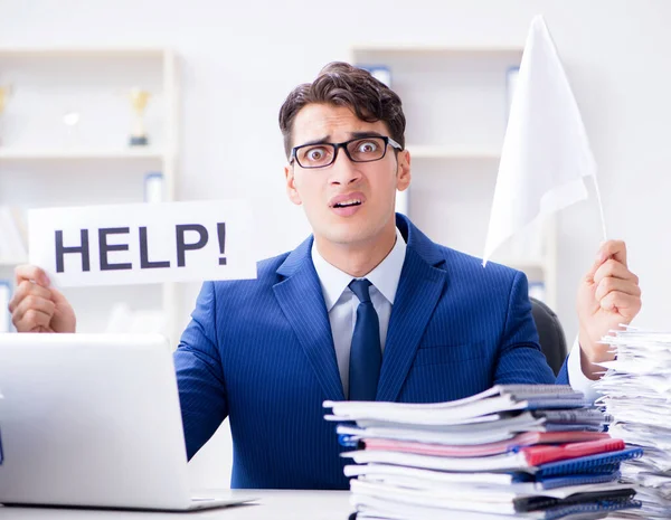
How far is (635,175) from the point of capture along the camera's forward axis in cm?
400

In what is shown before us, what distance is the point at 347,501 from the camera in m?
1.39

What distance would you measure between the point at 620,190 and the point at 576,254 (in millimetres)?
334

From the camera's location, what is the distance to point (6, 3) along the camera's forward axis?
4117 millimetres

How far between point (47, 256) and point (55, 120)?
9.06 ft

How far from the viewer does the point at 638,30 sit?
4.02 meters

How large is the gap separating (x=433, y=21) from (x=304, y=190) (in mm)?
2298

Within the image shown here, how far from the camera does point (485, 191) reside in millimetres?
4055

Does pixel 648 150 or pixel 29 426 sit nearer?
pixel 29 426

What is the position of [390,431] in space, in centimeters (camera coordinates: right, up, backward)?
(7, -21, -114)

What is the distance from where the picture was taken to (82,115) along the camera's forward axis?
4113 millimetres

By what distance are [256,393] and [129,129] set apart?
7.96 ft

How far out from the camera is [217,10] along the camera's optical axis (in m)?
4.11

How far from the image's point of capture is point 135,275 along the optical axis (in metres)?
1.53

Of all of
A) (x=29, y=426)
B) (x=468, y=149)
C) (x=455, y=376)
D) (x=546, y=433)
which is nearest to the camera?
(x=546, y=433)

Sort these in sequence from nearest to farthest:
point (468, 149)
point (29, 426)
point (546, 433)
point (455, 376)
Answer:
point (546, 433) → point (29, 426) → point (455, 376) → point (468, 149)

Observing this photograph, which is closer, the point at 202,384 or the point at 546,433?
the point at 546,433

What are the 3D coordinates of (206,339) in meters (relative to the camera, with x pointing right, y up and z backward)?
(-0.29, -0.18, -2.03)

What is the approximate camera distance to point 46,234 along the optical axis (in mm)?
1536

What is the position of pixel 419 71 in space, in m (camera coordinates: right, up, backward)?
(0.38, 0.84, -4.06)

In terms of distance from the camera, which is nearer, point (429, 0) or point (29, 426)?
point (29, 426)

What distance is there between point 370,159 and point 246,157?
216 cm

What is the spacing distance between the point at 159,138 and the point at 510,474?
328 centimetres
